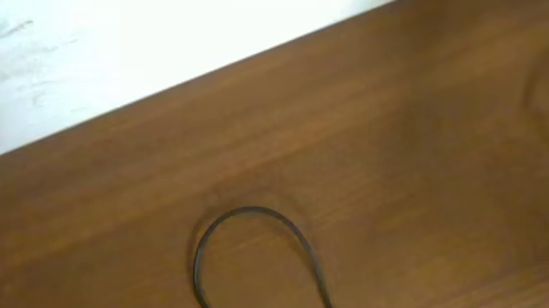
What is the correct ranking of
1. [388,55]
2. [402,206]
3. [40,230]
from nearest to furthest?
1. [402,206]
2. [40,230]
3. [388,55]

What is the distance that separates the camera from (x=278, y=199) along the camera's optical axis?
572 millimetres

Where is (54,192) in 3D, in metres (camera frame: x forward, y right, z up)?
(0.611, -0.259, -0.047)

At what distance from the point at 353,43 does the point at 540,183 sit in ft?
0.941

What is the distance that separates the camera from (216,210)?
1.891ft

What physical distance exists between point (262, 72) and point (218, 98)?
66mm

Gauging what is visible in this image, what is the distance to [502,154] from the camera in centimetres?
56.2

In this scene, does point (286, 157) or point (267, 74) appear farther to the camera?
point (267, 74)

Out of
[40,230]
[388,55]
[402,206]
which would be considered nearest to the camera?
[402,206]

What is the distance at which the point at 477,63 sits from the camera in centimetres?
61.6

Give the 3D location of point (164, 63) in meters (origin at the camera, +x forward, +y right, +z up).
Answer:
(0.610, -0.128, 0.106)

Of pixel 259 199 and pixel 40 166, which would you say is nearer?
pixel 259 199

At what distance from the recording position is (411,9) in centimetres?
66.1

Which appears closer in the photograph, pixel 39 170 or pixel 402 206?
pixel 402 206

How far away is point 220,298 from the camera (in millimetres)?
533

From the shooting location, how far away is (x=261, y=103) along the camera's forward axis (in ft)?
2.061

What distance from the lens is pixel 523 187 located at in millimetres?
541

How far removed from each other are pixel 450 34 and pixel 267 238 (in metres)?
0.352

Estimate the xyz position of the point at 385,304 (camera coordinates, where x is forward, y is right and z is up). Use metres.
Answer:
(0.508, 0.117, -0.158)

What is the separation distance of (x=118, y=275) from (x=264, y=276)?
0.162 meters

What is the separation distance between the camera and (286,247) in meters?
0.547

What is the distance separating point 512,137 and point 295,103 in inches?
10.40

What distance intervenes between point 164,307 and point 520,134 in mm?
452
